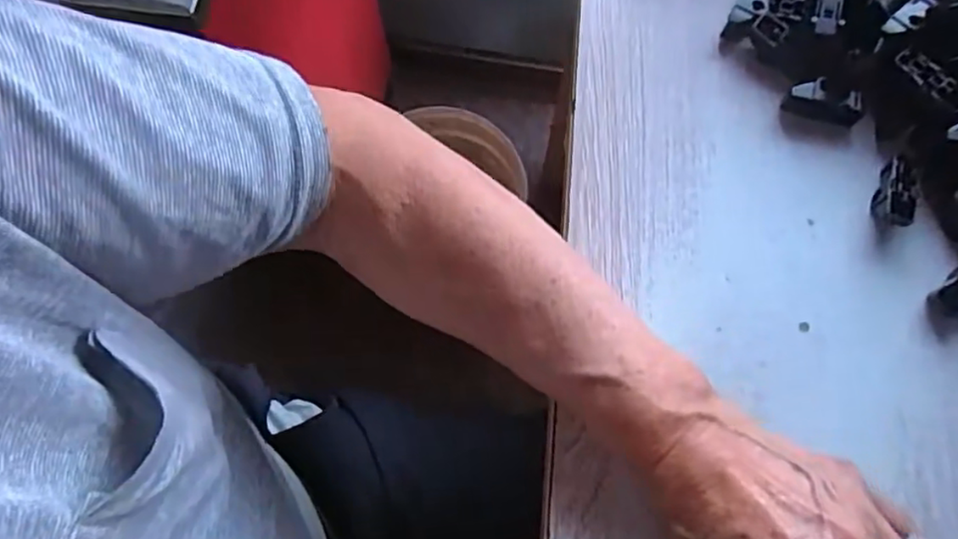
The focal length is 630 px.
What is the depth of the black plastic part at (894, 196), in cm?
37.4
